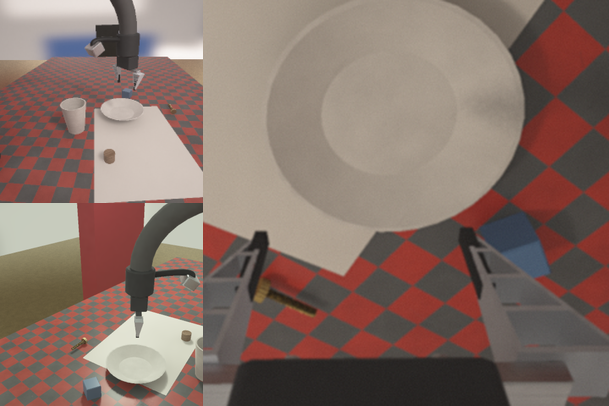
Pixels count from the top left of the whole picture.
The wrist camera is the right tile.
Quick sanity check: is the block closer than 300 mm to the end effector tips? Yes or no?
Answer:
yes
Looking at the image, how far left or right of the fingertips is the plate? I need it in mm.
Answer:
20 to the right
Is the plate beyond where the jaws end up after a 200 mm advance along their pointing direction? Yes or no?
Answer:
no
